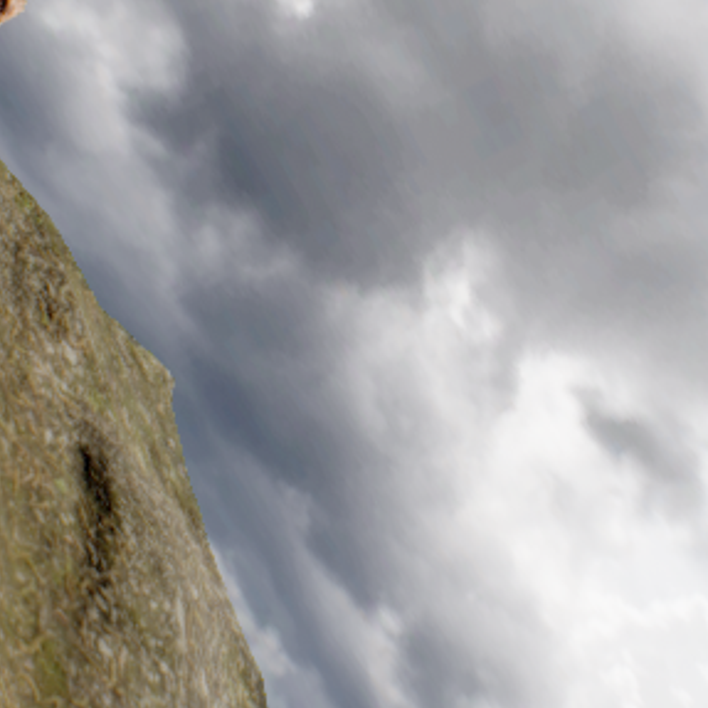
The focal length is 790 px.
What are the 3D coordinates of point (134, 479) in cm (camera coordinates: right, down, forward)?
(-1062, 550, 4273)

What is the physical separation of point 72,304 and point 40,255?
3.27m

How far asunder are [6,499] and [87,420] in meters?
11.6

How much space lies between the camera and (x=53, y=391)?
3965cm

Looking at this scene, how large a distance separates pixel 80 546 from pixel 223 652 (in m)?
18.4

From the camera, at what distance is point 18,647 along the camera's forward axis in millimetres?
28172

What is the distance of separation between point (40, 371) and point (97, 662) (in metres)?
13.7

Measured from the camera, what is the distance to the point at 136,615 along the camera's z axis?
120ft

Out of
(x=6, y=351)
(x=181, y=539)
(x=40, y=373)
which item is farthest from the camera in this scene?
(x=181, y=539)

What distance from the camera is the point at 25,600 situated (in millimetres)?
29788

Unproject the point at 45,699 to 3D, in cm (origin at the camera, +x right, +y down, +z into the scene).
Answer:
(-916, 994, 2802)

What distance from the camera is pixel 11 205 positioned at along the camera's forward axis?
1784 inches

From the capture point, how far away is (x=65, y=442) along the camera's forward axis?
38397mm

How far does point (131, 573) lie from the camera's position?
37.6 meters

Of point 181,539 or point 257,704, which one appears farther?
point 257,704

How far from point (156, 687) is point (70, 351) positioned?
58.8 feet

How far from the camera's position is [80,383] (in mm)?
44732

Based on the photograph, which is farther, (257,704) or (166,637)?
(257,704)

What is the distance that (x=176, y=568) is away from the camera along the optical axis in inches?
1612

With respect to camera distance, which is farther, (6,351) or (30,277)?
(30,277)

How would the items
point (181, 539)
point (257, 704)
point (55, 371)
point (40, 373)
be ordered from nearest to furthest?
point (40, 373) → point (55, 371) → point (181, 539) → point (257, 704)

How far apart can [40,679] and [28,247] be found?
2435 centimetres

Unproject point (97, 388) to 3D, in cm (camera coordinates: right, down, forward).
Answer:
(-1381, 115, 4645)
